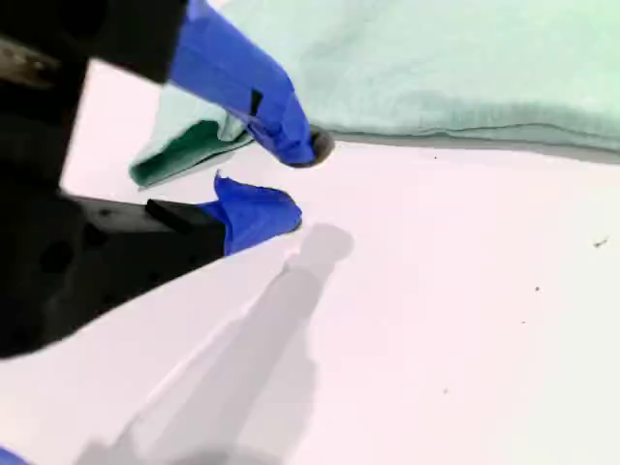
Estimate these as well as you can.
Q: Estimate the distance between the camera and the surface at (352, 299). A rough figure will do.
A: about 15 cm
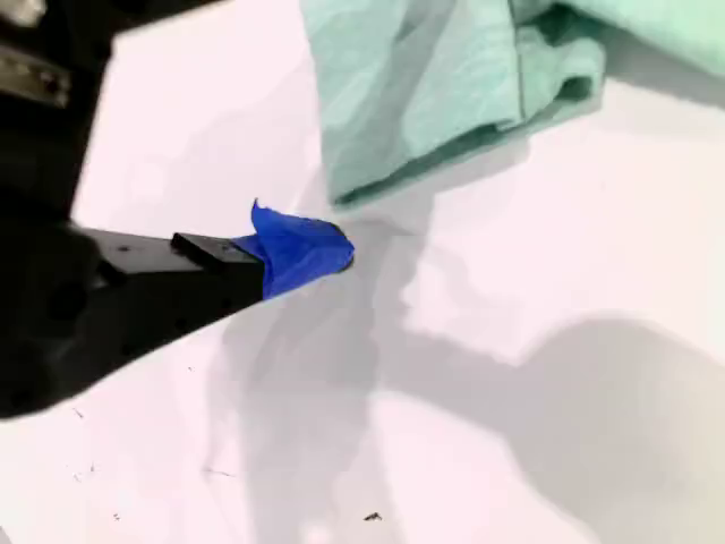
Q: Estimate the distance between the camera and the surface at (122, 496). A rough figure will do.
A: about 16 cm
